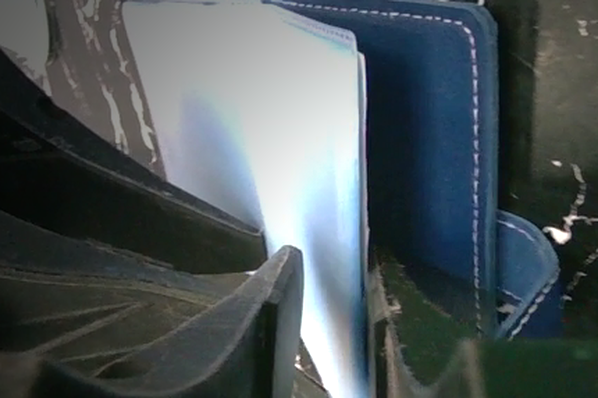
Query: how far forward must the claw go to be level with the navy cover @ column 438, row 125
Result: 1.0 cm
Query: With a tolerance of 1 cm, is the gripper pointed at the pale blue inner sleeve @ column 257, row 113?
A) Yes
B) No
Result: B)
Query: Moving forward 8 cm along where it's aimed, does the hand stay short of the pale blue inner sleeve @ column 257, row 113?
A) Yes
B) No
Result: B)
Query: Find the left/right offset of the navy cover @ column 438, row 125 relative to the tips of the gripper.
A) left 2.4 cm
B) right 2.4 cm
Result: B)
